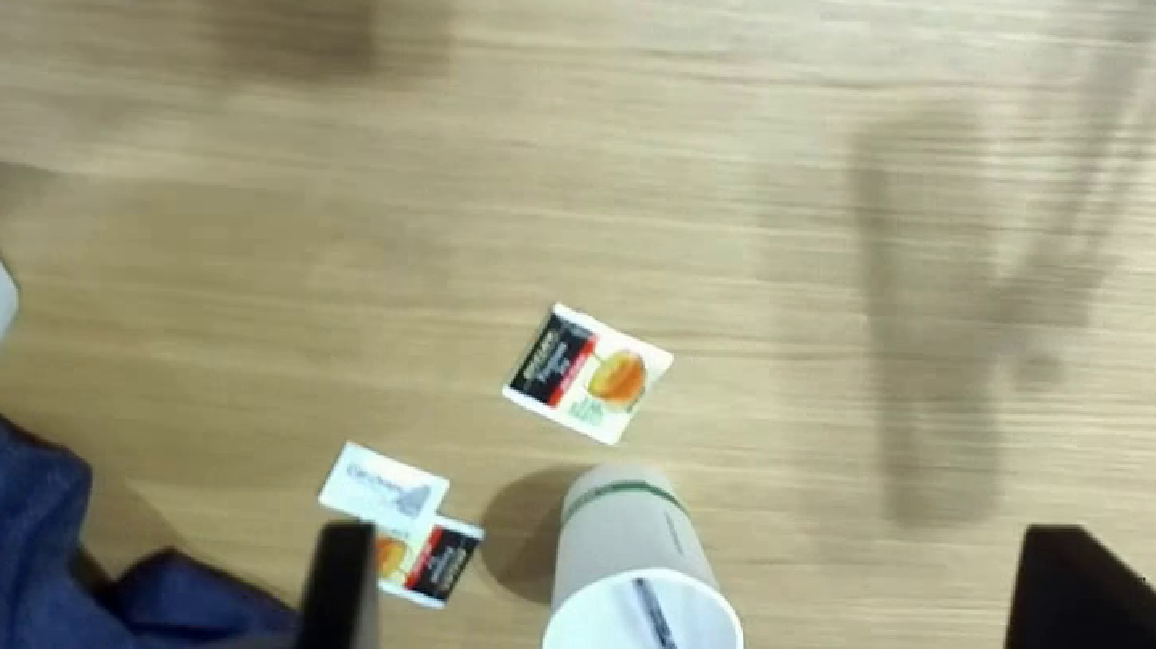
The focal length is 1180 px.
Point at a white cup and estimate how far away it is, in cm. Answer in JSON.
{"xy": [627, 534], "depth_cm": 52.7}
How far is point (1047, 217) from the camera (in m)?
0.524
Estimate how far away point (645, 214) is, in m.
0.526
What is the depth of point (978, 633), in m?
0.651
